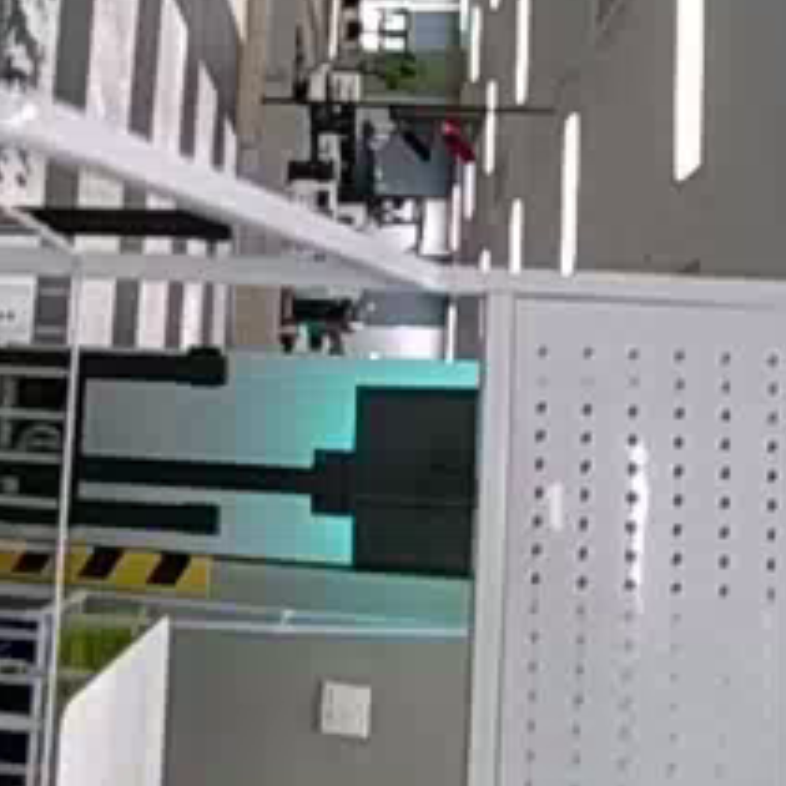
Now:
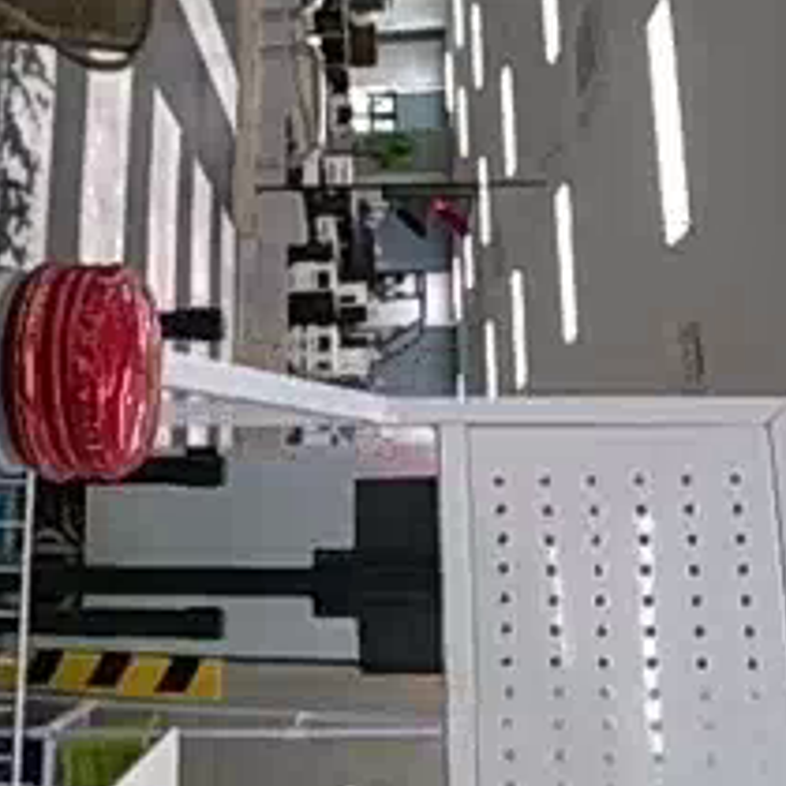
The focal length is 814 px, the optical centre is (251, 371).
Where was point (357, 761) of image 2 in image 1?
[339, 657]
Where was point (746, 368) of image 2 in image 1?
hidden
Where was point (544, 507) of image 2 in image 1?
[585, 379]
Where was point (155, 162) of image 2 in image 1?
[161, 62]
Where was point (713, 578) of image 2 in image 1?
[742, 454]
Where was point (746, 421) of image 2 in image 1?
out of view
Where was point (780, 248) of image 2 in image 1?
out of view
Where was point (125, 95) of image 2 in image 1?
out of view
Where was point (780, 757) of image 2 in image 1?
out of view
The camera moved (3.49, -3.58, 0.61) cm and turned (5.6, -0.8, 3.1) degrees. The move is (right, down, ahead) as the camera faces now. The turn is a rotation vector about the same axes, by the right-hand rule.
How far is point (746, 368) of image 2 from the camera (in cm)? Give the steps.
In image 1: hidden, so can't triangulate
Estimated depth ≈ 335.5 cm
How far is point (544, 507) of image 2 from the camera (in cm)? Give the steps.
In image 1: (585, 379)
Lens distortion: small
Corrected for the turn = (585, 379) rotated by (-5.6, 0.8, -3.1) degrees = (602, 441)
Shift in y = 441 − 507 = -66 px
Pixels from centre = 441 − 371 = 70 px
Depth = (focal length × move down − pixels from centre × move ahead) ÷ shift = (814 × (-3.58) − 70 × 0.61) ÷ (-66) = (-2914.12 − 42.7) ÷ (-66) = -2956.82 ÷ (-66) = 44.8 cm
